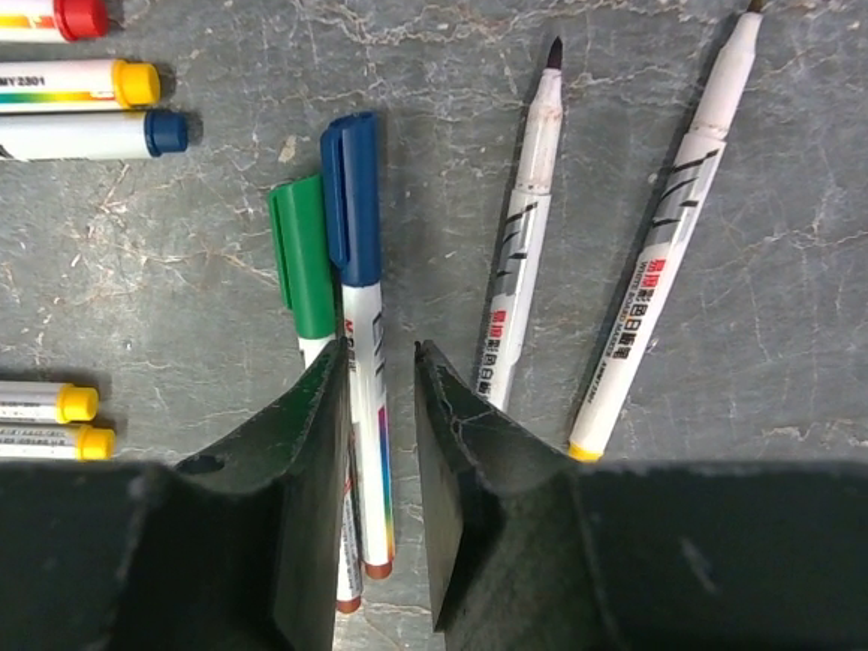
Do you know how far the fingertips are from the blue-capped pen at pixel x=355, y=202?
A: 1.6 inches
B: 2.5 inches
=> A
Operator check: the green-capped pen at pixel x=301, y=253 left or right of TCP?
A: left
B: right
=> A
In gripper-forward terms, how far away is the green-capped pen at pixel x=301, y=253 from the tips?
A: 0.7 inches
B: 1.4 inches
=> A
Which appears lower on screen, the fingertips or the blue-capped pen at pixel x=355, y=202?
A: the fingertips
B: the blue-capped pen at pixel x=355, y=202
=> A
